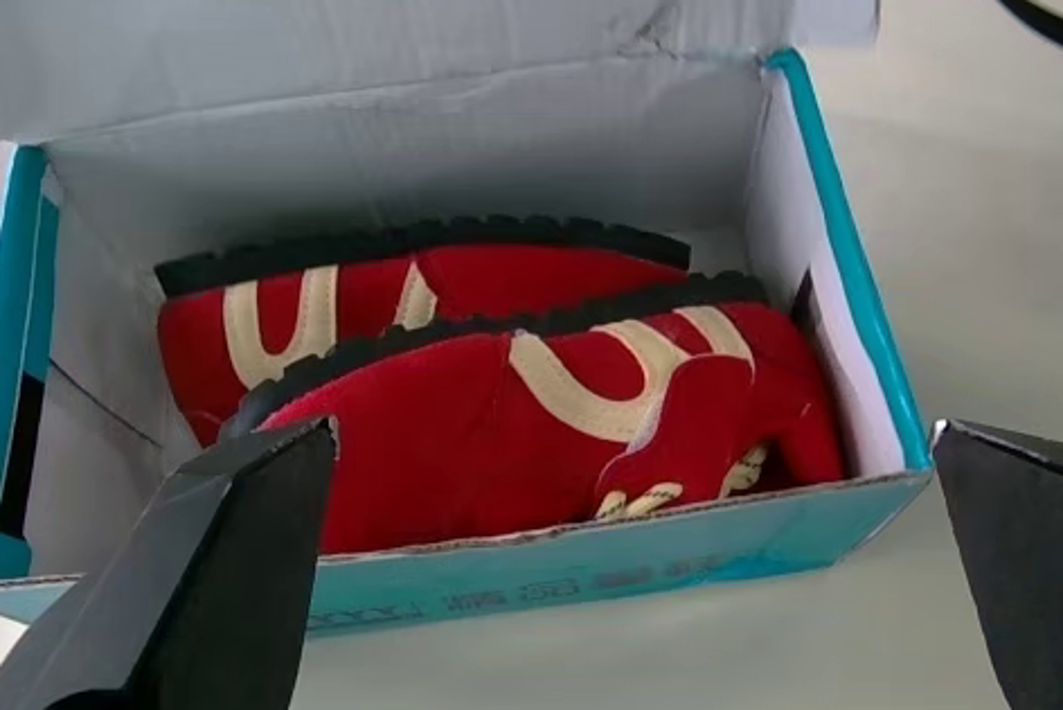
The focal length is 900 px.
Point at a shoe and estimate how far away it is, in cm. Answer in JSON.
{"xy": [244, 312], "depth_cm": 24.8}
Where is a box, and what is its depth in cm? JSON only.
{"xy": [230, 55], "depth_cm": 22.8}
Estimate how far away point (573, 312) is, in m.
0.24
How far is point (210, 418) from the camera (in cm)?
25.4
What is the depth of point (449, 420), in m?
0.21
